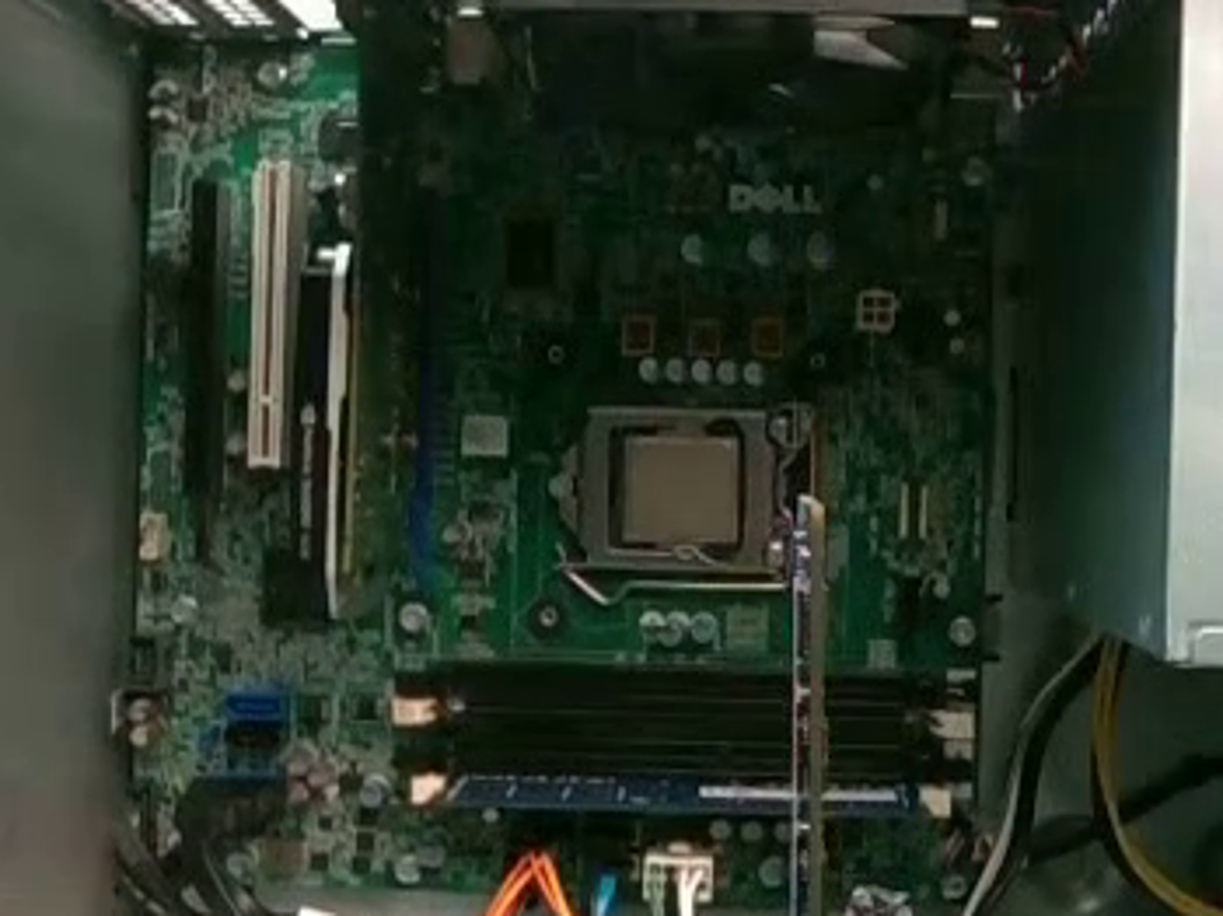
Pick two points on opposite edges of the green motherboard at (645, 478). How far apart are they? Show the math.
True size ≈ 24.2 cm
Endpoints: (145, 456), (990, 494)
Apparent size = sqrt((990 - 145)^2 + (494 - 456)^2) = 846 px
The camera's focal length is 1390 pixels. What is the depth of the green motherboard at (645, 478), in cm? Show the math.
Depth = focal length * true size / apparent size = 1390 * 24.2 / 846 = 39.8 cm
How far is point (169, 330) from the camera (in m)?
0.398
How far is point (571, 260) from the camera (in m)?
0.397
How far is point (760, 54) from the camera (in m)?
0.291
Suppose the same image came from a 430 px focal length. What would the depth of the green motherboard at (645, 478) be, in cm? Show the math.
Depth = focal length * true size / apparent size = 430 * 24.2 / 846 = 12.3 cm
